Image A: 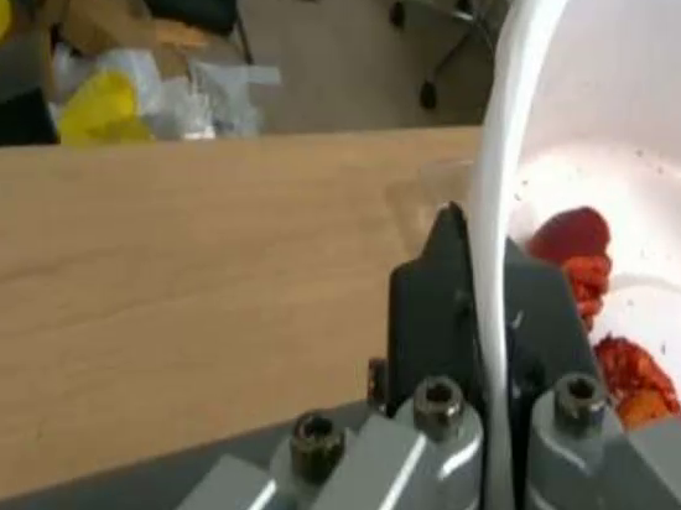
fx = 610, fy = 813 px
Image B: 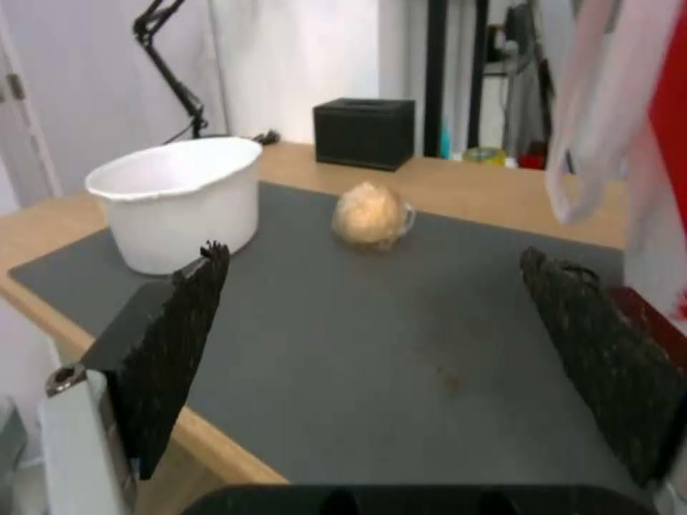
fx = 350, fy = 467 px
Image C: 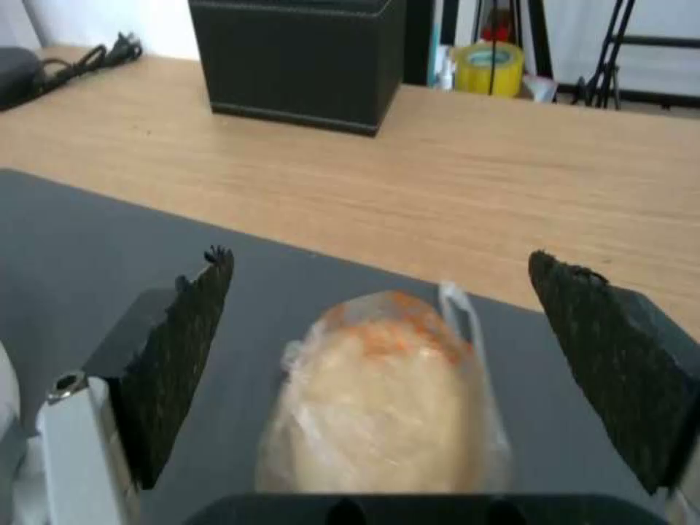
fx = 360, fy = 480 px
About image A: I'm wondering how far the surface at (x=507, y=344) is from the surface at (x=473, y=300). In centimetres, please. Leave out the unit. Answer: 1.1
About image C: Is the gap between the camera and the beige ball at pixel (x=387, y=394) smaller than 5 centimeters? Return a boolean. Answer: False
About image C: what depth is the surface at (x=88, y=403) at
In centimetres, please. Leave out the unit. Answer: 6.5
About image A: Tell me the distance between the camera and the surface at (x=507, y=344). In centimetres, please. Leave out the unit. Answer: 11.1
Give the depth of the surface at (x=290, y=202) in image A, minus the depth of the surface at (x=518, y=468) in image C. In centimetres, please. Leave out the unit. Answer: 50.9
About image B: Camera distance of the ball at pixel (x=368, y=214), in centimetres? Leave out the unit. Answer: 45.9
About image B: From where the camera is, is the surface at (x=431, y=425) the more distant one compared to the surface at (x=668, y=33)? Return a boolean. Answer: True
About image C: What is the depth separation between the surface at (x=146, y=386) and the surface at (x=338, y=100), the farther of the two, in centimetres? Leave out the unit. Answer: 28.3
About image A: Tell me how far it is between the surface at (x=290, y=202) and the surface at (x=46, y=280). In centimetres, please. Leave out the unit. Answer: 23.8
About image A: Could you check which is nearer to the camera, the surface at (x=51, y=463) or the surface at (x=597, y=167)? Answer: surface at (x=597, y=167)
